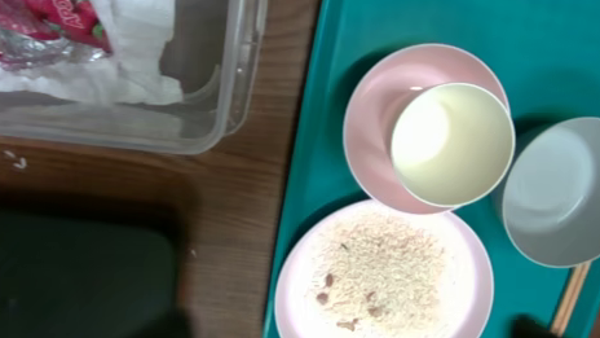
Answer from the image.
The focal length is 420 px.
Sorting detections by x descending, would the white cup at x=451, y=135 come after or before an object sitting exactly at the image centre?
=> Before.
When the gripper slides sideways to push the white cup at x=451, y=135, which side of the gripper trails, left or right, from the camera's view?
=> Left.
